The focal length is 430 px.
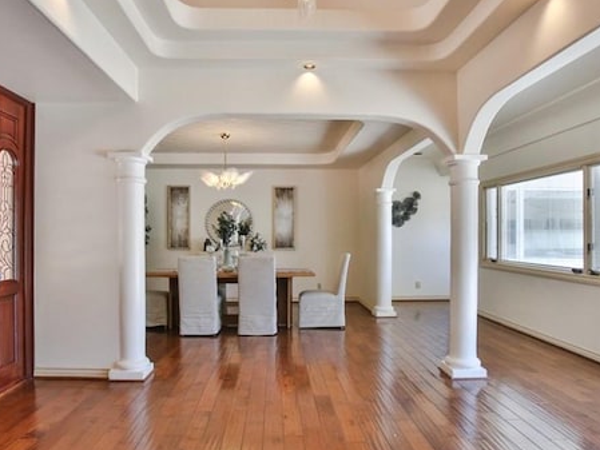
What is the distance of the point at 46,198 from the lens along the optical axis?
373 centimetres

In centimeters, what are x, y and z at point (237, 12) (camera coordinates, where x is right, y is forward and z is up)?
(-45, 311, 154)

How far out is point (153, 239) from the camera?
26.0 feet

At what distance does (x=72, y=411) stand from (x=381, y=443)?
2130mm

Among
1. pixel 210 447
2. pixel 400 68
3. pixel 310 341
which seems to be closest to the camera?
pixel 210 447

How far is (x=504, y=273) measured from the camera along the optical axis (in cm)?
574

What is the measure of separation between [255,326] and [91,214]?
2481 millimetres

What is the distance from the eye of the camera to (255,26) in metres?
3.10

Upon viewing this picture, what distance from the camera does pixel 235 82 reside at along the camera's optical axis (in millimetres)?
3609

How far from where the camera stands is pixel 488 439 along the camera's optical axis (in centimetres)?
264

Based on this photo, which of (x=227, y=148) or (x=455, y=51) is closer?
(x=455, y=51)

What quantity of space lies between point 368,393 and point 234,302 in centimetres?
424

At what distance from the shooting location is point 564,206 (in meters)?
4.76

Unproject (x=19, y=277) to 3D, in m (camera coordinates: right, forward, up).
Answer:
(-2.31, 3.61, -0.43)

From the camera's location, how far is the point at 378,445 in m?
2.58

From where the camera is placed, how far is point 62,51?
263 centimetres

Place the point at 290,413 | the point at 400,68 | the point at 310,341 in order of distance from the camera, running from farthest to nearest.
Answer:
the point at 310,341, the point at 400,68, the point at 290,413

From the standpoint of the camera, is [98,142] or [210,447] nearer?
[210,447]

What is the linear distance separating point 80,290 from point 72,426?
1.23 m

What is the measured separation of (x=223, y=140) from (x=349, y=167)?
8.29 ft

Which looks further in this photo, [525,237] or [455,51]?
[525,237]

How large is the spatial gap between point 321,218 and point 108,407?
5320 millimetres

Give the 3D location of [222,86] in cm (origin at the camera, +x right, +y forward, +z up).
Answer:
(-65, 362, 117)
